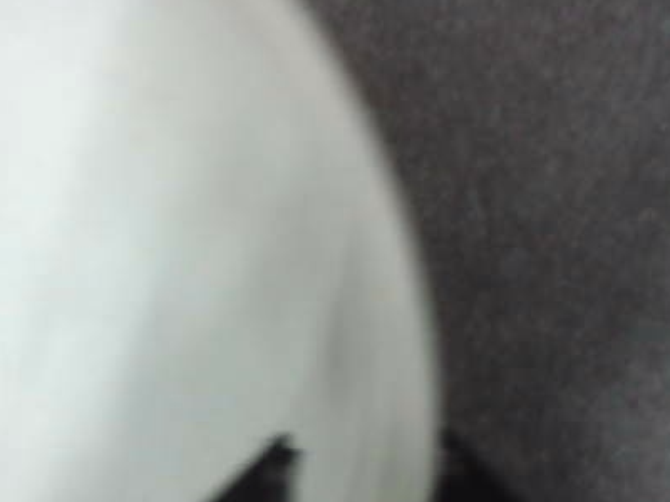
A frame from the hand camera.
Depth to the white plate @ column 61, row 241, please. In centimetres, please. approx. 15.7 centimetres
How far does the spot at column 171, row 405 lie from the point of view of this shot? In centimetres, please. approx. 15.1 centimetres
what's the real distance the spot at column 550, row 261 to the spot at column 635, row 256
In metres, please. approx. 0.015 metres
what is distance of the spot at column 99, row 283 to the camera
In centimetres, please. approx. 15.5 centimetres
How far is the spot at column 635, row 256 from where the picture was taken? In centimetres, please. approx. 13.1 centimetres
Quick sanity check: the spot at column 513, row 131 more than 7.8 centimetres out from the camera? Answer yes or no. yes
